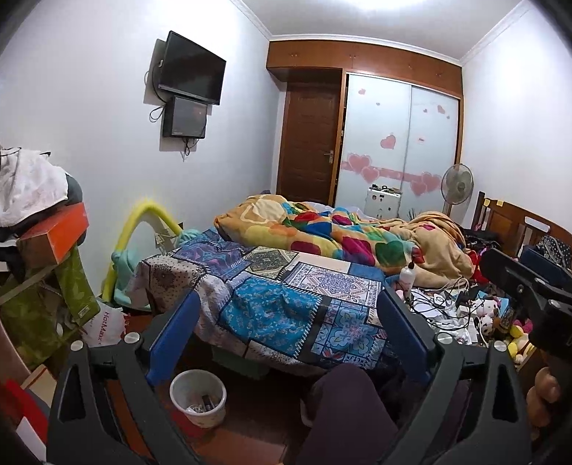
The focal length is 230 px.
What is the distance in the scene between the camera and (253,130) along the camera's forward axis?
2.54m

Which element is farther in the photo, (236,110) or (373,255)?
(236,110)

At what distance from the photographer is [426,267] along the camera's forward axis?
914mm

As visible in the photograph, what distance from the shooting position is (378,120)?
87.85 inches

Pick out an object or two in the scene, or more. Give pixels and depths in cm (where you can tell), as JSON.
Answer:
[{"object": "colourful quilt", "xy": [343, 234], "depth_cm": 102.8}, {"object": "orange box", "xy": [55, 234]}, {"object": "white waste bin", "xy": [198, 398], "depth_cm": 63.7}]

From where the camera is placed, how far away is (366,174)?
245.2 cm

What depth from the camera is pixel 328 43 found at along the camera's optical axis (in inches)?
80.51

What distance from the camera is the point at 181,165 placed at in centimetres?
153.4

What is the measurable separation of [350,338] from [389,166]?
232.0 cm

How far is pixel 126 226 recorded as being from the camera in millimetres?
1117

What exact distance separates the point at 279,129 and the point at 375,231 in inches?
105.96

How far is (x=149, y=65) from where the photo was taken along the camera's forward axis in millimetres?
914

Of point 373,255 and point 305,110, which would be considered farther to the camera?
point 305,110

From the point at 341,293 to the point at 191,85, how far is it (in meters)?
1.60

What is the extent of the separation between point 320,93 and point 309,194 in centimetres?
155.4

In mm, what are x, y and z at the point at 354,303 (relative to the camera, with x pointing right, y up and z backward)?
(207, -216, -636)

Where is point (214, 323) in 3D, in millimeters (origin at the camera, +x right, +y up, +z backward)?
(-214, -274, -613)

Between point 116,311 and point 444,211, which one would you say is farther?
point 444,211
